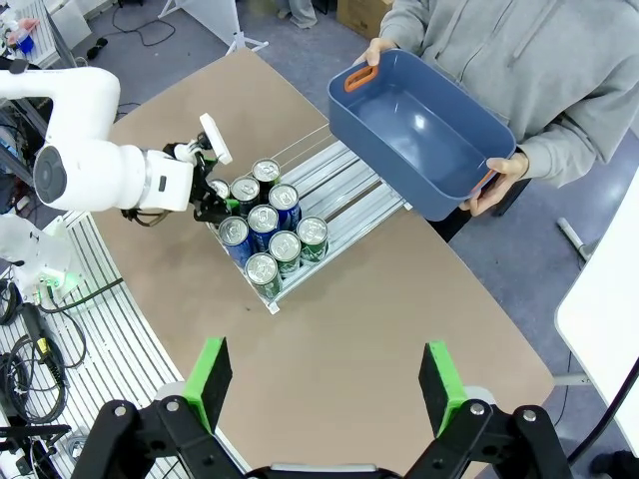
Input: The silver-topped can at (261, 269) from the blue bin at (406, 120), distance? No need to be exact.
Output: 38 cm
Input: Find the true width of the silver-topped can at (261, 269). No need to be exact.
Output: 5 cm
